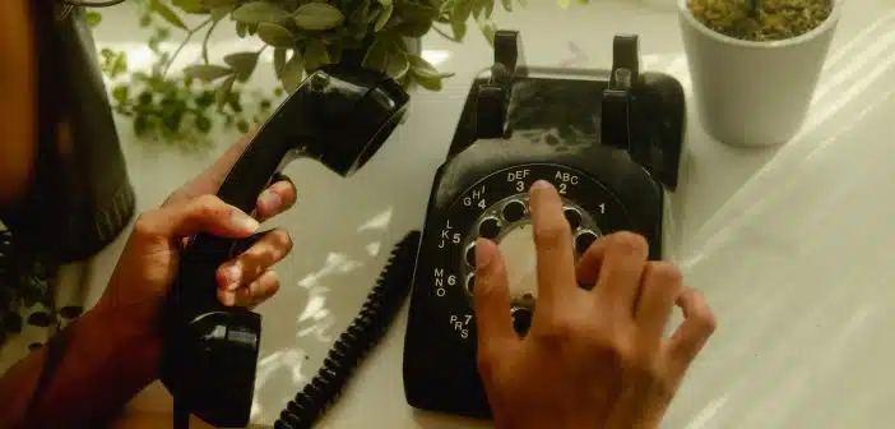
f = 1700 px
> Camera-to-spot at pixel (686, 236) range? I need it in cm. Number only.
95.1
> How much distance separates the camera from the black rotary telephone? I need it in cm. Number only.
90.0
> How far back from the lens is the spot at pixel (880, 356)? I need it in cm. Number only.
89.3
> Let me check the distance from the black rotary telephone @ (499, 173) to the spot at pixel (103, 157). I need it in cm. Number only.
22.7
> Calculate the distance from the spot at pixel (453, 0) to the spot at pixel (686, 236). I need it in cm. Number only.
19.0
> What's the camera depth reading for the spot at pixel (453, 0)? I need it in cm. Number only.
89.3
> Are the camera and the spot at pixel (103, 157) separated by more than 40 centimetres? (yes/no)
yes
